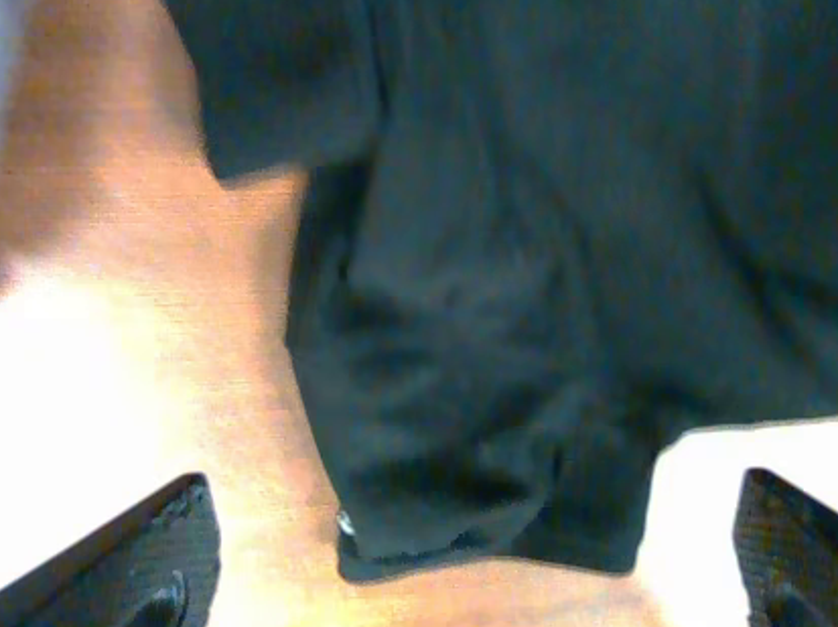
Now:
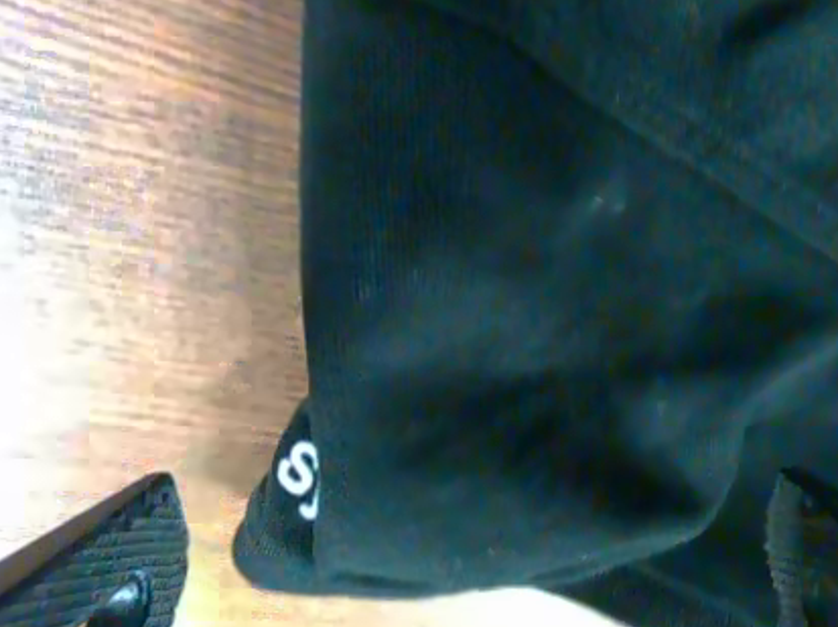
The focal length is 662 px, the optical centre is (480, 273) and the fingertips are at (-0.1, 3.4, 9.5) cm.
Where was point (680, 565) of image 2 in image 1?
[560, 523]
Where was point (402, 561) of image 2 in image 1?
[389, 545]
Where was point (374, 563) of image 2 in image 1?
[380, 550]
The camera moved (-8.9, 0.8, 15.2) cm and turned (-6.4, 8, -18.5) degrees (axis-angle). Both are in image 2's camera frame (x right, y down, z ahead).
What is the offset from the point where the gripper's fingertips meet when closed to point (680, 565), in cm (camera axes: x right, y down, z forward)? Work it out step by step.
Same point in image 1: (560, 523)
Lens distortion: small
Corrected for the turn = (560, 523) rotated by (6.4, -8, 18.5) degrees = (399, 440)
Shift in x = 399 - 680 = -281 px
Pixels from centre = 399 - 480 = -81 px
Depth = (focal length * move right - pixels from centre * move ahead) / shift = (662 * (-8.9) - (-81) * 15.2) / (-281) = (-5891.8 - (-1231.2)) / (-281) = -4660.6 / (-281) = 16.6 cm
Right of the camera = (x - centre x) * depth / focal length = (680 - 480) * 16.6 / 662 = 5.0 cm
Down from the camera = (y - centre y) * depth / focal length = (565 - 273) * 16.6 / 662 = 7.3 cm
Offset = (right, down, depth) - fingertips = (5.0, 7.3, 16.6) - (-0.1, 3.4, 9.5) = (5.1, 3.9, 7.1) cm
Between the fingers? no
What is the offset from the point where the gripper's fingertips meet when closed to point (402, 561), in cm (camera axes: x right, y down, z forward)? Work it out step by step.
Same point in image 1: (389, 545)
Lens distortion: small
Corrected for the turn = (389, 545) rotated by (6.4, -8, 18.5) degrees = (228, 414)
Shift in x = 228 - 402 = -174 px
Pixels from centre = 228 - 480 = -252 px
Depth = (focal length * move right - pixels from centre * move ahead) / shift = (662 * (-8.9) - (-252) * 15.2) / (-174) = (-5891.8 - (-3830.4)) / (-174) = -2061.4 / (-174) = 11.8 cm
Right of the camera = (x - centre x) * depth / focal length = (402 - 480) * 11.8 / 662 = -1.4 cm
Down from the camera = (y - centre y) * depth / focal length = (561 - 273) * 11.8 / 662 = 5.1 cm
Offset = (right, down, depth) - fingertips = (-1.4, 5.1, 11.8) - (-0.1, 3.4, 9.5) = (-1.3, 1.7, 2.3) cm
Between the fingers? no
